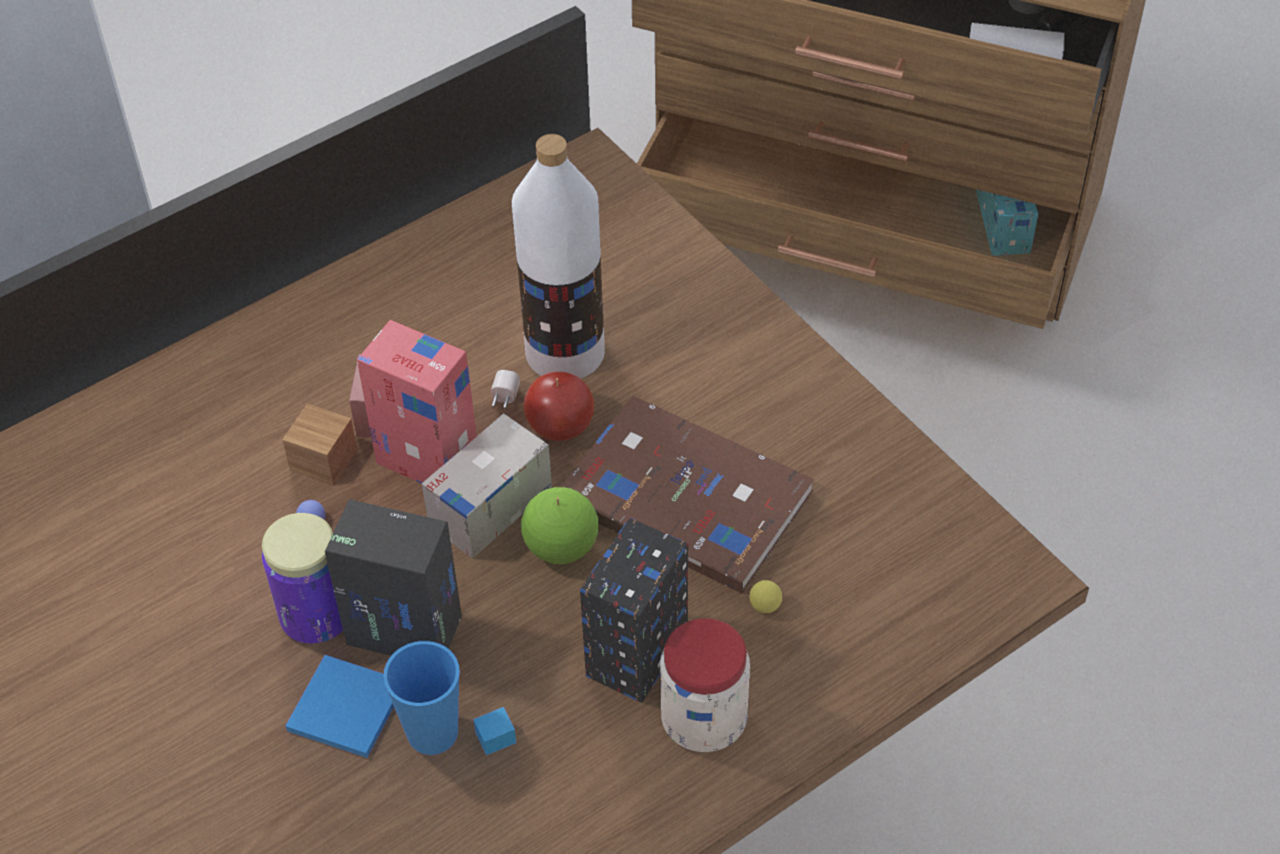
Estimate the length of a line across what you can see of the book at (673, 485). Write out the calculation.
Real size: about 22.5 cm
Edges: (593, 446), (780, 537)
Size in pixels = sqrt((780 - 593)^2 + (537 - 446)^2) = 208 px
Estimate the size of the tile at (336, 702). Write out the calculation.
Real size: about 8.6 cm
Edges: (304, 692), (386, 719)
Size in pixels = sqrt((386 - 304)^2 + (719 - 692)^2) = 86 px
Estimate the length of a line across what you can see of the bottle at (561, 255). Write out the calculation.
Real size: about 8.6 cm
Edges: (517, 258), (600, 254)
Size in pixels = sqrt((600 - 517)^2 + (258 - 254)^2) = 83 px
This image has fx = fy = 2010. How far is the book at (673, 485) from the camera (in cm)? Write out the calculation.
Distance = focal length * real size / size in pixels = 2010 * 22.5 / 208 = 217.4 cm
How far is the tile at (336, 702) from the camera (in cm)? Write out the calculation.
Distance = focal length * real size / size in pixels = 2010 * 8.6 / 86 = 201.0 cm
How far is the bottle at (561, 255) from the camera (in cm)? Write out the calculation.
Distance = focal length * real size / size in pixels = 2010 * 8.6 / 83 = 208.3 cm
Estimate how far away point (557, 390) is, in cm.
210.8
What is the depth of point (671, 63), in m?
3.198
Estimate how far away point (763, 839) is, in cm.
274.3
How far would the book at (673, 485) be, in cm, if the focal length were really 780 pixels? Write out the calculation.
Distance = focal length * real size / size in pixels = 780 * 22.5 / 208 = 84.4 cm
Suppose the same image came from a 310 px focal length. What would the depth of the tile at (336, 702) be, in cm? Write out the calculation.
Distance = focal length * real size / size in pixels = 310 * 8.6 / 86 = 31.0 cm
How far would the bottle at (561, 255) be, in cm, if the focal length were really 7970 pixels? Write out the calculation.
Distance = focal length * real size / size in pixels = 7970 * 8.6 / 83 = 825.8 cm
